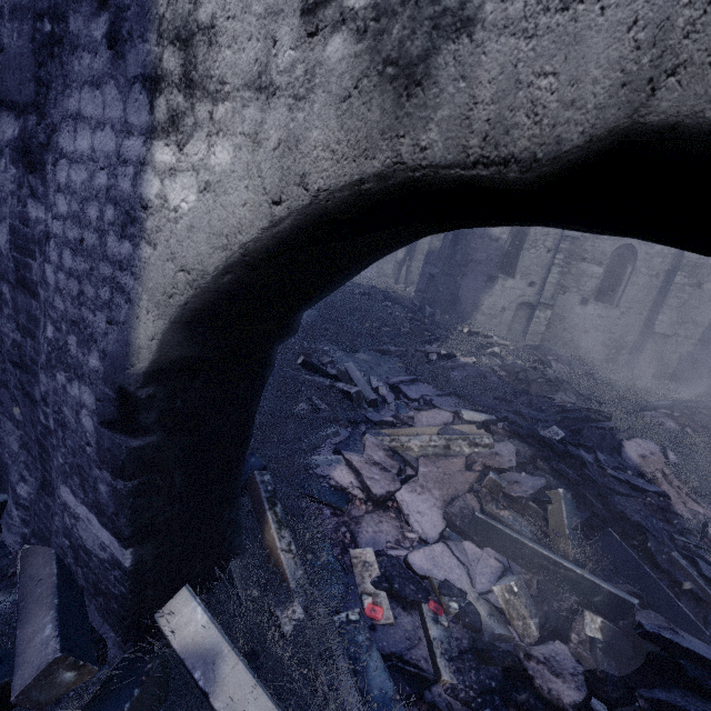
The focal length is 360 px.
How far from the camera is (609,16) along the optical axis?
1.88ft

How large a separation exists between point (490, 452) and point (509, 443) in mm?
318

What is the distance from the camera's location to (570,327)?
16578 mm

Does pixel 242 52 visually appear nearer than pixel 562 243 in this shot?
Yes

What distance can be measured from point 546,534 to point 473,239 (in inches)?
646

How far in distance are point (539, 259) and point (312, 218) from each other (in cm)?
1836

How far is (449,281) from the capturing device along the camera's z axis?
59.4 ft

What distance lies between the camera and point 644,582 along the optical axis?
3164 mm

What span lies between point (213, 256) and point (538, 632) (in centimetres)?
362

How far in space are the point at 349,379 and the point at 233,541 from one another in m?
4.39

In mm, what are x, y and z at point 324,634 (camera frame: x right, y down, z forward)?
(-206, 1885, 2398)

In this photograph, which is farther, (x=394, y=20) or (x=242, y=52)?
(x=242, y=52)

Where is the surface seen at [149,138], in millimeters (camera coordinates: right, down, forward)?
(-704, -742, 1215)

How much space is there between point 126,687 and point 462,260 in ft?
61.1

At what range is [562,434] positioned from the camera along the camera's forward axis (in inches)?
228

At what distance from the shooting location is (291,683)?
6.77 feet

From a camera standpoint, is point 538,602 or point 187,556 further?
point 538,602

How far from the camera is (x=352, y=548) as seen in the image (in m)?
3.33

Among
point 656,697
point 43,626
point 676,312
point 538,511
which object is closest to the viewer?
point 43,626

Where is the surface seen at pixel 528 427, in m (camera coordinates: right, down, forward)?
(2.64, 1.10, 5.44)

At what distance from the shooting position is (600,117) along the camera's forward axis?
1.95 feet

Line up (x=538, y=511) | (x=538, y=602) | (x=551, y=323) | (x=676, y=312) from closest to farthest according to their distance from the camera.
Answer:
(x=538, y=602) < (x=538, y=511) < (x=676, y=312) < (x=551, y=323)

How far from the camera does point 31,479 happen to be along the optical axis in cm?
241
